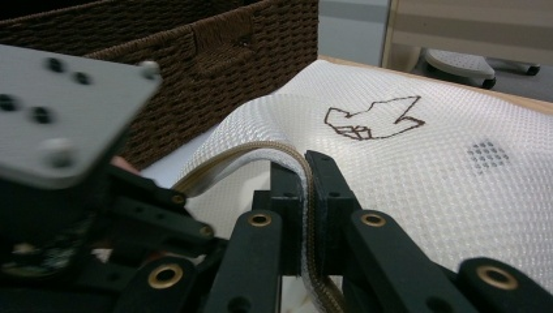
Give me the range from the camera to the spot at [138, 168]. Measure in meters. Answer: 0.289
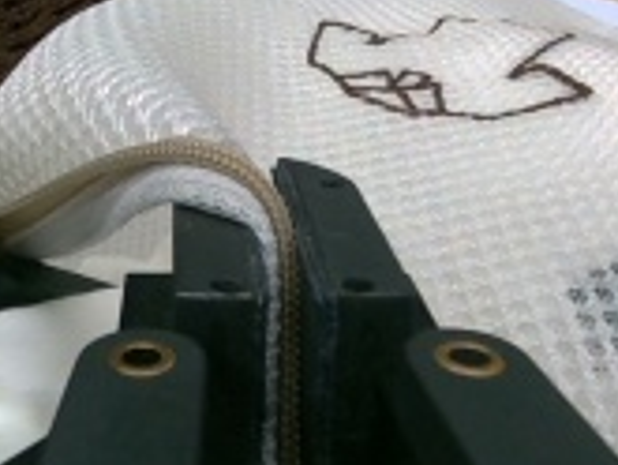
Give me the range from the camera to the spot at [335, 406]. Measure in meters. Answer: 0.080
